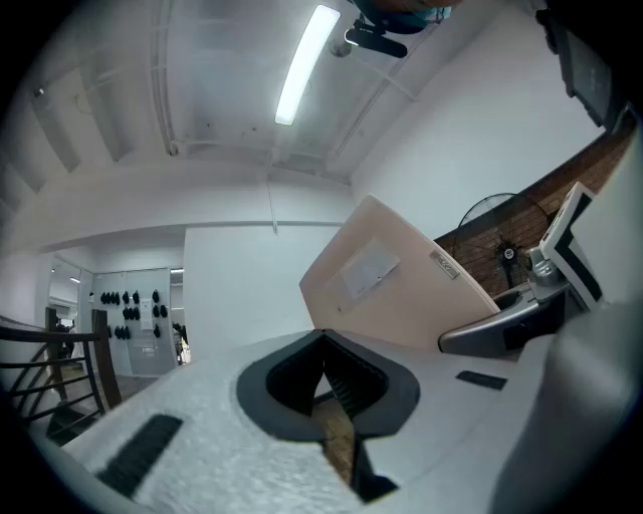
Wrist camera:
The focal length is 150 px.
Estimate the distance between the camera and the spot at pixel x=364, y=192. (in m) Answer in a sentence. It's roughly 2.46m from the lens.
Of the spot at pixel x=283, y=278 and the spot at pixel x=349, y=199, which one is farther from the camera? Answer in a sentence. It would be the spot at pixel x=349, y=199.
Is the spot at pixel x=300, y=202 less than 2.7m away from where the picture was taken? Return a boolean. true
